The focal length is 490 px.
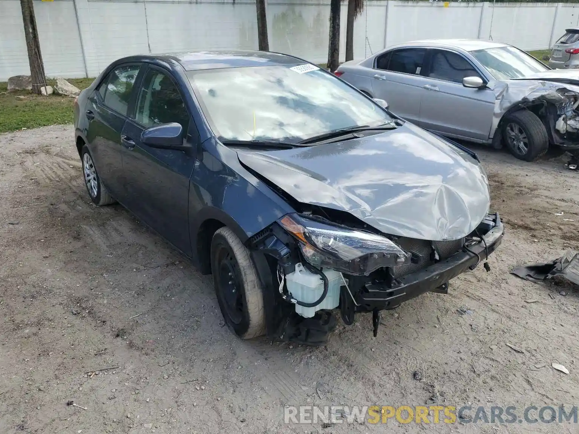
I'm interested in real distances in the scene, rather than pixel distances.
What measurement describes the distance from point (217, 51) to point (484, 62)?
4.65m

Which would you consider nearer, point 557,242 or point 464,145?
point 557,242

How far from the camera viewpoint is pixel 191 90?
3.60 metres

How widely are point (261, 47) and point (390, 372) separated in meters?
15.8

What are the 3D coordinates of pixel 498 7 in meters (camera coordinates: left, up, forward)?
(-10.83, 10.84, 25.39)

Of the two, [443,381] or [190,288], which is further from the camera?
[190,288]

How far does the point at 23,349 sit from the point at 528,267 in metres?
3.87

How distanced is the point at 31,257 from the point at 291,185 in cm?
297

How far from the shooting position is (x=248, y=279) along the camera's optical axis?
9.68ft

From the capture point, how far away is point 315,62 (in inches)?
861

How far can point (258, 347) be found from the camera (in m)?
3.23

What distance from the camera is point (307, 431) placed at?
2.57 m

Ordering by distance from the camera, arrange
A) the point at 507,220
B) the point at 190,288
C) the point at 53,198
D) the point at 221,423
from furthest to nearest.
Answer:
the point at 53,198 → the point at 507,220 → the point at 190,288 → the point at 221,423

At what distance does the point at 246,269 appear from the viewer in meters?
2.96

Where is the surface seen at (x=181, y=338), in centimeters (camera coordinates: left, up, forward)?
(73, -82, 334)

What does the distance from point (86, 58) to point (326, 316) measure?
675 inches

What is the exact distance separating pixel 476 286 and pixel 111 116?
11.7ft

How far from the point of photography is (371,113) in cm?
417

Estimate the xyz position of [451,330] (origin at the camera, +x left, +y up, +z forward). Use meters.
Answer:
(-1.10, -0.77, 3.36)

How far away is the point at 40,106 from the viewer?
12.0 m

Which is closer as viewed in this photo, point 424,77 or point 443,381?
point 443,381

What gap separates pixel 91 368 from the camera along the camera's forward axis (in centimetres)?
307

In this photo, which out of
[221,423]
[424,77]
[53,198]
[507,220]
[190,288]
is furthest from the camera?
[424,77]
